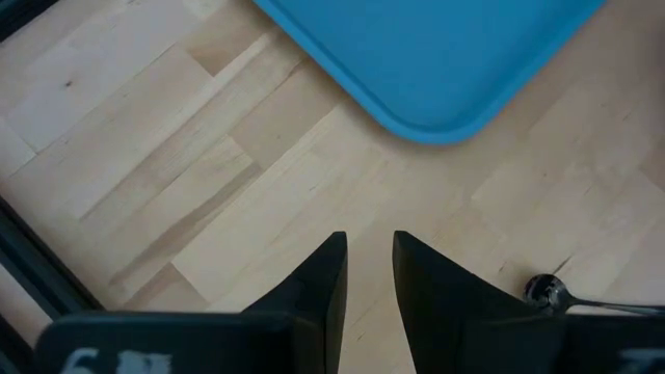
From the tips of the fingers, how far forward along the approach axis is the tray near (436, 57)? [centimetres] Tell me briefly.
23.4 cm ahead.

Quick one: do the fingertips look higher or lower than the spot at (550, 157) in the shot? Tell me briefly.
The fingertips are lower in the shot.

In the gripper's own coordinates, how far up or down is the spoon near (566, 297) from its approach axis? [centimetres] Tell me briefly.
The gripper should go 12.0 cm down.

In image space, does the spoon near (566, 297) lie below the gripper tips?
Yes.

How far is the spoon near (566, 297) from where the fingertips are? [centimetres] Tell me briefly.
25.0 cm in a straight line.

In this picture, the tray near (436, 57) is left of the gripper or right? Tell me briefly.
Should be right.

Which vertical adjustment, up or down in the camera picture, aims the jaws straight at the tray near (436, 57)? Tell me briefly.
Up, in the camera frame.

